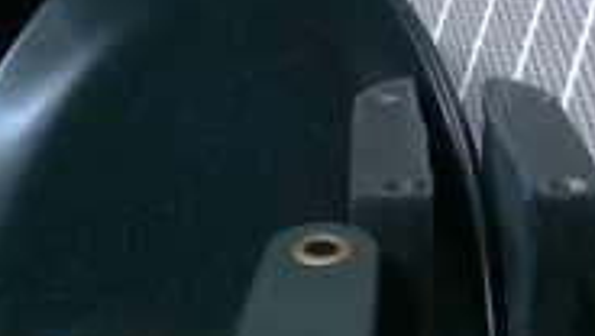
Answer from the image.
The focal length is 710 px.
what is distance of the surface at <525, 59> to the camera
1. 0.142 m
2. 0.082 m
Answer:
1. 0.142 m
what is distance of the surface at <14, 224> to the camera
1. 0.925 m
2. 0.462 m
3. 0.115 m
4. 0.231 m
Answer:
4. 0.231 m
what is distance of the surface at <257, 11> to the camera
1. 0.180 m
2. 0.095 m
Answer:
1. 0.180 m
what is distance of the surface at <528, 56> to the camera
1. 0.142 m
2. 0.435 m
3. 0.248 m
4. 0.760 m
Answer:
1. 0.142 m
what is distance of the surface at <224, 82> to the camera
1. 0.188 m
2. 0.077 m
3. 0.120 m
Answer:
1. 0.188 m
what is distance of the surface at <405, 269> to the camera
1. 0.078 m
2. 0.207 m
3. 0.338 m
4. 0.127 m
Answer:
1. 0.078 m
